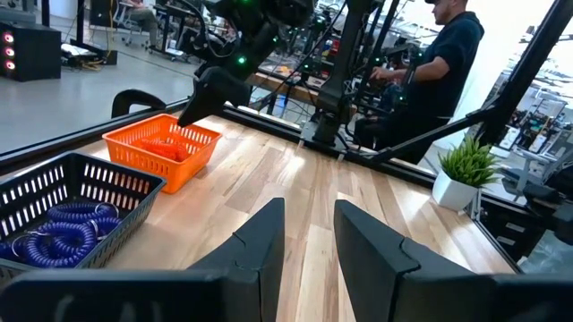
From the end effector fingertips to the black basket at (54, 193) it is 12.9 inches.
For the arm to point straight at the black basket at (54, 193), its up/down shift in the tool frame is 3.1 inches down.
